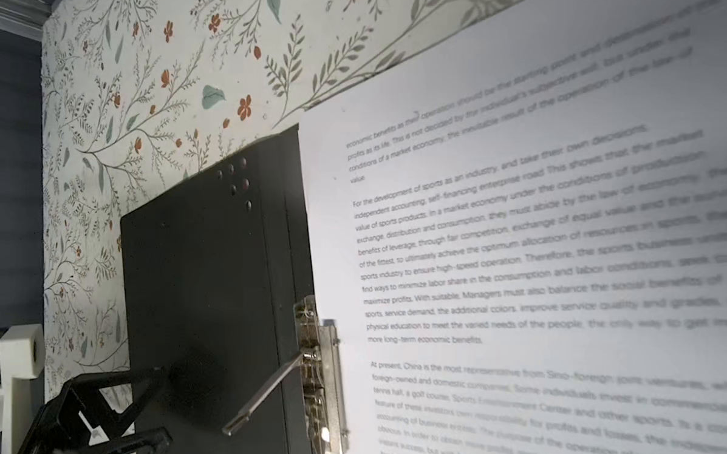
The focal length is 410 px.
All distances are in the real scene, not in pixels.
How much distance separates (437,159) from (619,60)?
0.239 ft

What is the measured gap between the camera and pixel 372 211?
23.1 cm

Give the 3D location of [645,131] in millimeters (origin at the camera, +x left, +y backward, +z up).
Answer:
(-97, -172, 31)

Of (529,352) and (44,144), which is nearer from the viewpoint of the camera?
(529,352)

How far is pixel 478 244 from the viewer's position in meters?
0.199

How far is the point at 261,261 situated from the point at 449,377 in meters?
0.141

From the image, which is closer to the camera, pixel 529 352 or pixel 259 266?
pixel 529 352

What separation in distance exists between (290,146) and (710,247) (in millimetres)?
202

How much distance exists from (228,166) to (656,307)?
25.4cm

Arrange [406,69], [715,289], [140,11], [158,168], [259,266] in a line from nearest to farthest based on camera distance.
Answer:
1. [715,289]
2. [406,69]
3. [259,266]
4. [158,168]
5. [140,11]

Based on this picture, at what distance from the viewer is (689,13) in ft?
0.553

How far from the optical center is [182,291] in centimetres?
33.1

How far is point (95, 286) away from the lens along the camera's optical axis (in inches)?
17.56

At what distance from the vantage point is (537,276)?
0.185m

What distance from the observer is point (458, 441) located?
19.9 centimetres

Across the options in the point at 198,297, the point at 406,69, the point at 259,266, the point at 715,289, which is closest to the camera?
the point at 715,289

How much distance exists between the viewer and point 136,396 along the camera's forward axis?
1.201ft

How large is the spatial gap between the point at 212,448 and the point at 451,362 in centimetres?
21.4

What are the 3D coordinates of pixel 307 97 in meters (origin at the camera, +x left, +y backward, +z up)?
(0.038, -0.266, 0.077)

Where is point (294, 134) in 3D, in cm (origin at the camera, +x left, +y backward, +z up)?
(4.7, -26.8, 5.6)

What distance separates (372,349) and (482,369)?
0.188ft

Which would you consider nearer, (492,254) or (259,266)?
(492,254)

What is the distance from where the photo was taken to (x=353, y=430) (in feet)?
0.755
